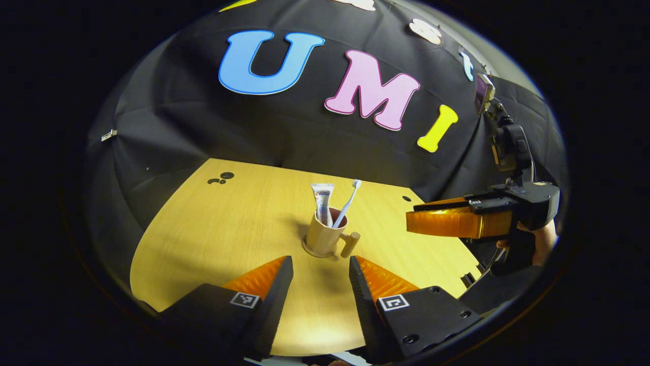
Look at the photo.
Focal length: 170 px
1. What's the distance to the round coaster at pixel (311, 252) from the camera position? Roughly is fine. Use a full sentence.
The round coaster at pixel (311, 252) lies at roughly 0.36 m from the camera.
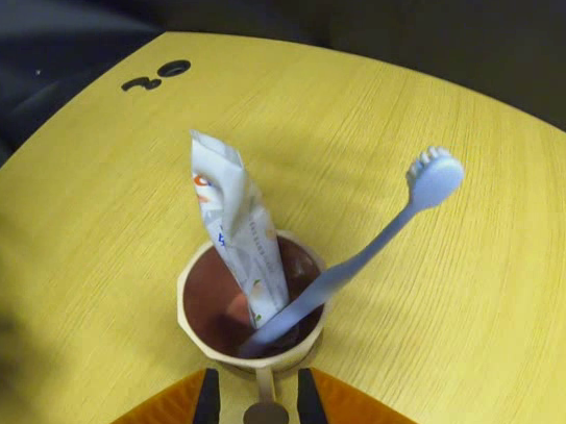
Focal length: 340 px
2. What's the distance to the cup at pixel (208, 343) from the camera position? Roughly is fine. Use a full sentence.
The cup at pixel (208, 343) lies at roughly 0.15 m from the camera.
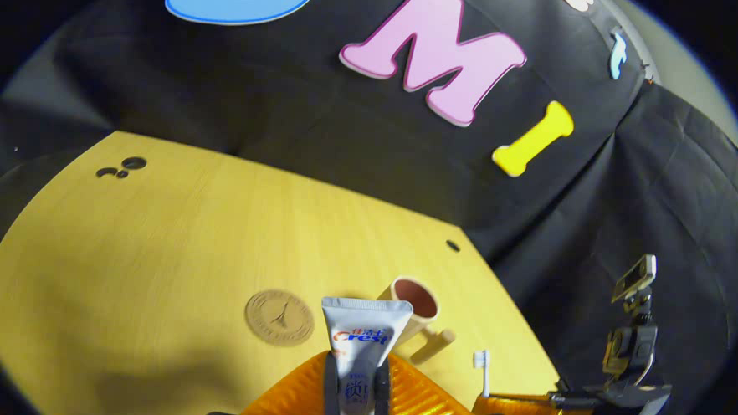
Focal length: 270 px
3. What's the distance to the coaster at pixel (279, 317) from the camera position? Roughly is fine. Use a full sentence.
The coaster at pixel (279, 317) lies at roughly 0.31 m from the camera.
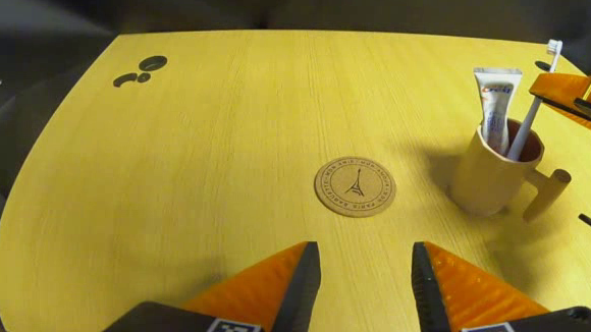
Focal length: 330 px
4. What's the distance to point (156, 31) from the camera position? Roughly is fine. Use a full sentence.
Point (156, 31) lies at roughly 0.60 m from the camera.
